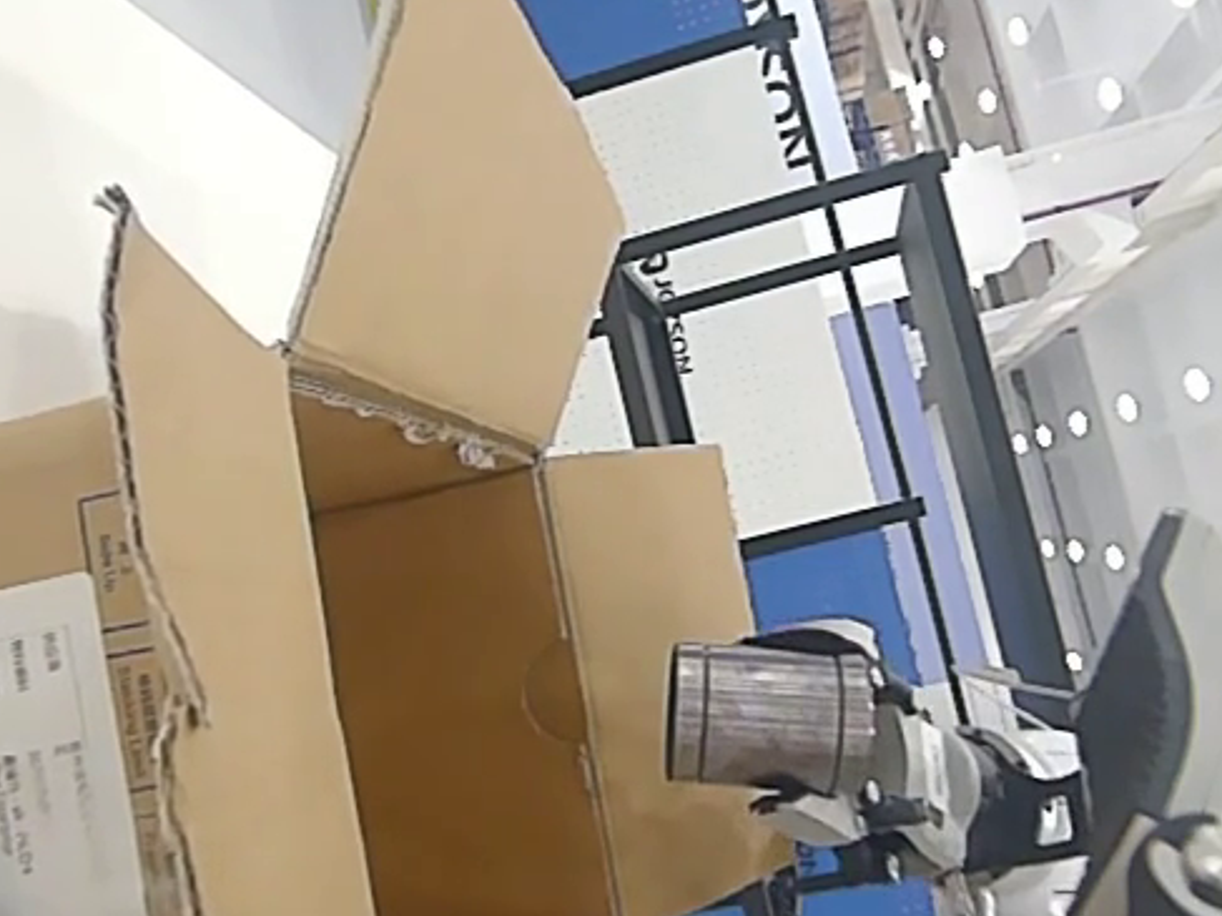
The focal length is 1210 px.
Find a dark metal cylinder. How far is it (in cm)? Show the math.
Pixel: (749, 716)
Edges: (764, 789), (778, 649)
Span in pixels = √((778 − 764)² + (789 − 649)²) = 141 px
True span ≈ 5.2 cm
Distance from the camera = focal length × true span / span in pixels = 1210 × 5.2 / 141 = 44.6 cm
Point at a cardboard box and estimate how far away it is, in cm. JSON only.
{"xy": [392, 633], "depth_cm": 58.2}
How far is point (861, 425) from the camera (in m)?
3.306
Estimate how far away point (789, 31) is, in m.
3.528
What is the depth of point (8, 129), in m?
0.462
